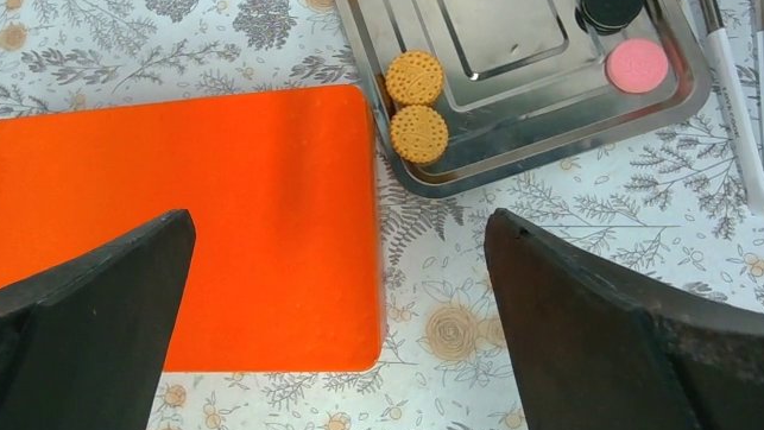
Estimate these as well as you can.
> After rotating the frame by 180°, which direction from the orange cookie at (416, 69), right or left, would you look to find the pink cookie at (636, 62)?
left
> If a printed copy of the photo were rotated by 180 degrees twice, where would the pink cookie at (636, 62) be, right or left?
right
